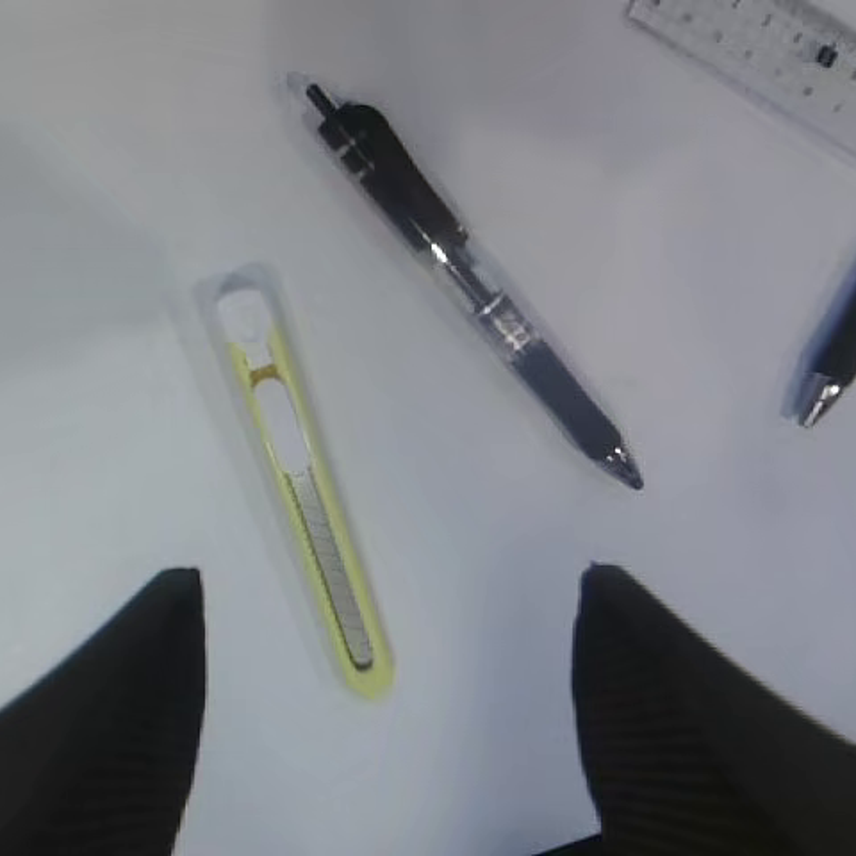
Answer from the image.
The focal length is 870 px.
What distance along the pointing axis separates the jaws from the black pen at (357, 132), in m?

0.138 m

